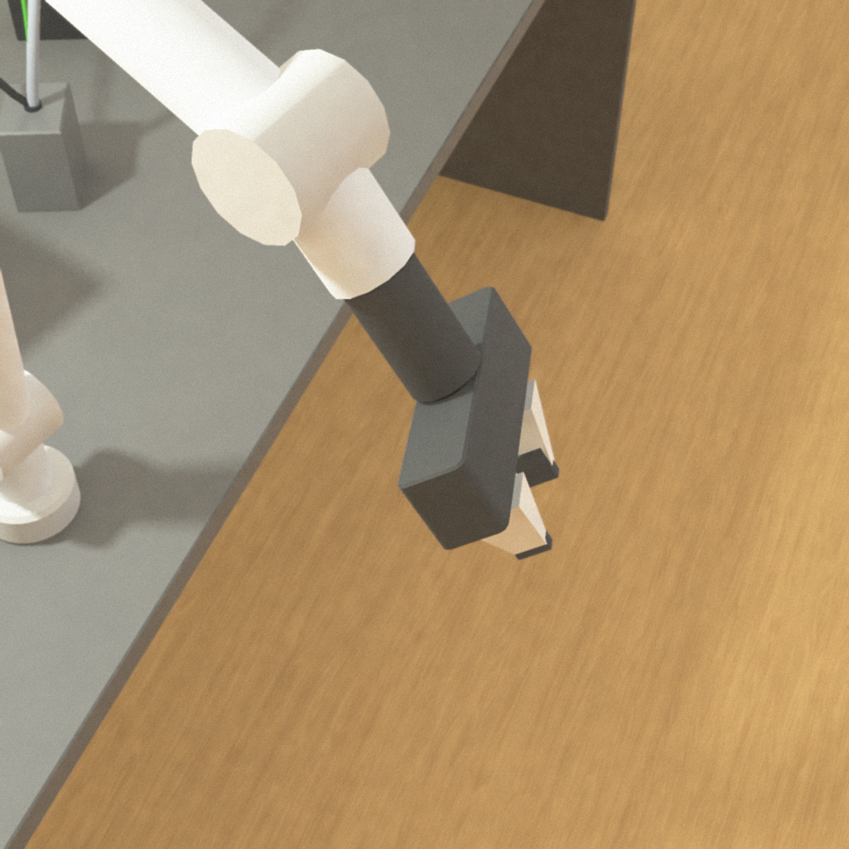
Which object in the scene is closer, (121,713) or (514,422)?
(514,422)

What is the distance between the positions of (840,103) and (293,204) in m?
2.252

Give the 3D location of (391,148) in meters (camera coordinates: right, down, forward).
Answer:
(-0.033, -0.280, 1.507)

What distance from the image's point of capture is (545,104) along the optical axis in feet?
7.709

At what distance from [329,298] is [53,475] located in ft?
1.041

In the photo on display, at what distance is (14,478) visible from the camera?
115.5 centimetres

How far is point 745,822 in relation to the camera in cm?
181.0

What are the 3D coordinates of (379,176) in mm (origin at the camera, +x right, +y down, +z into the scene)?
(-45, -248, 1480)

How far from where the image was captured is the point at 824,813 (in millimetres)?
1818

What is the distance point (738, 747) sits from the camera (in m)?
1.874

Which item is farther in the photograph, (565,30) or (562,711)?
(565,30)

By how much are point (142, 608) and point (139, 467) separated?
14.0 centimetres

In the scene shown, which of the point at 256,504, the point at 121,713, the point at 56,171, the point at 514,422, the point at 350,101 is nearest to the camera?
the point at 350,101

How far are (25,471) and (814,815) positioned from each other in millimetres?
1121

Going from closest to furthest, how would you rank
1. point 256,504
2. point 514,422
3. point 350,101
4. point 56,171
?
1. point 350,101
2. point 514,422
3. point 56,171
4. point 256,504

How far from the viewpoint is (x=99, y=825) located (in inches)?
71.04

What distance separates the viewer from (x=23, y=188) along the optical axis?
142.1 centimetres

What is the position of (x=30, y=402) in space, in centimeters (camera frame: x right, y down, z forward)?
(-29.8, -1.6, 112.3)

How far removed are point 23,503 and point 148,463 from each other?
116 millimetres

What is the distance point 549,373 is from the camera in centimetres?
227.0

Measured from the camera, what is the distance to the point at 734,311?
7.724ft

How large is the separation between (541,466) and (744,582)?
1304 millimetres

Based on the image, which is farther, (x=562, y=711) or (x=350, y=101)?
(x=562, y=711)
